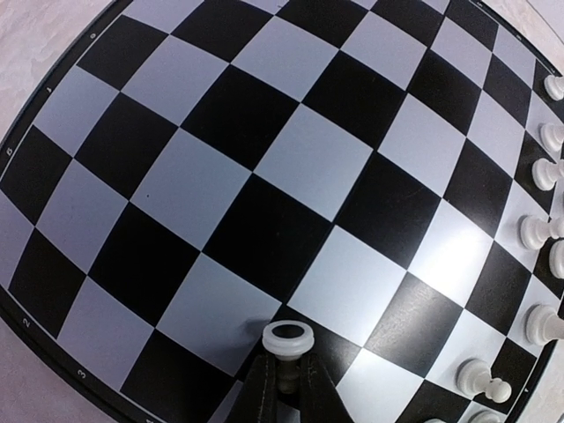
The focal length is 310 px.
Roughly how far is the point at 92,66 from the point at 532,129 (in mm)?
210

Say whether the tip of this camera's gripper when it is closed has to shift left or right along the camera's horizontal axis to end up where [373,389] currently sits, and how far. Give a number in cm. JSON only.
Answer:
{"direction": "right", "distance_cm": 3.2}

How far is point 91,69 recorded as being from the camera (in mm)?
105

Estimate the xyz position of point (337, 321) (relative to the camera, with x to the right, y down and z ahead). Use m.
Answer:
(0.018, 0.037, 0.100)

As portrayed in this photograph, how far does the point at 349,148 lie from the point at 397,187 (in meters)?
0.02

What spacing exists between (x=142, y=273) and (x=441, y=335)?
0.11 metres

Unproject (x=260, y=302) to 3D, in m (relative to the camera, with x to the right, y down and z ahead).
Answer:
(-0.007, 0.030, 0.099)

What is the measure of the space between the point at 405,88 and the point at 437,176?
0.04m

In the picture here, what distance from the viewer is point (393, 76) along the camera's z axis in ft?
0.38

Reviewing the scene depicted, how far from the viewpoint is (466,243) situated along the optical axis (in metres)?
0.11

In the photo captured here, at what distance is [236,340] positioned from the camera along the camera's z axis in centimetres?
9.7

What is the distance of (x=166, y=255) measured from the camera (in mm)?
99

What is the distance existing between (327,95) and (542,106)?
0.13m

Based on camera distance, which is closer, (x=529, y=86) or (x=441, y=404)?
(x=441, y=404)

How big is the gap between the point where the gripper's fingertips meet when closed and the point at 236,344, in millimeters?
18

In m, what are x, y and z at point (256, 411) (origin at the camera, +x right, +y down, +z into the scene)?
(-0.006, 0.046, 0.062)

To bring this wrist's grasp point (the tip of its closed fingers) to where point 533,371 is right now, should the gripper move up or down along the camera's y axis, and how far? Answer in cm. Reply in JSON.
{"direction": "down", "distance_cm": 2.8}

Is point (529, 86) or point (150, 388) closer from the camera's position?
point (150, 388)

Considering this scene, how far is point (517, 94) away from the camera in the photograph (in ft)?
0.40

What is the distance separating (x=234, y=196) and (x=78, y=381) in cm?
9.5

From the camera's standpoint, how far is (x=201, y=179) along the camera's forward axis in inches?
4.04

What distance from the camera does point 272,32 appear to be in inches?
4.44

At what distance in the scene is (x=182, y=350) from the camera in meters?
0.10

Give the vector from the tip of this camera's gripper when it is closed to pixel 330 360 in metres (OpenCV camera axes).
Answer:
(0.015, 0.001, 0.004)
